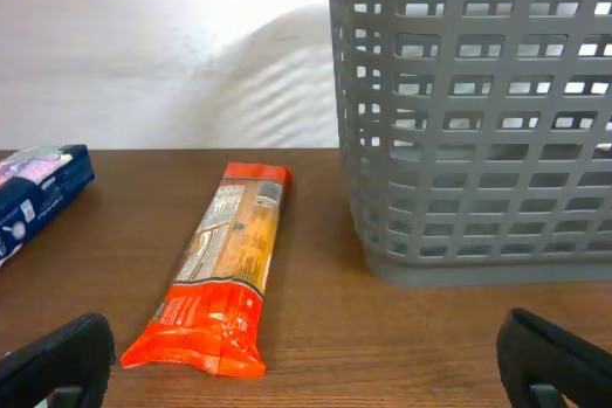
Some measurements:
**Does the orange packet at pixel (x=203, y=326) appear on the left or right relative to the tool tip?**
left

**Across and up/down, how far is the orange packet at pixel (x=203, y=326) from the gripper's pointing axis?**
Left 7.7 centimeters, down 12.5 centimeters.

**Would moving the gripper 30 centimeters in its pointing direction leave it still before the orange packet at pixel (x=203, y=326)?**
No.

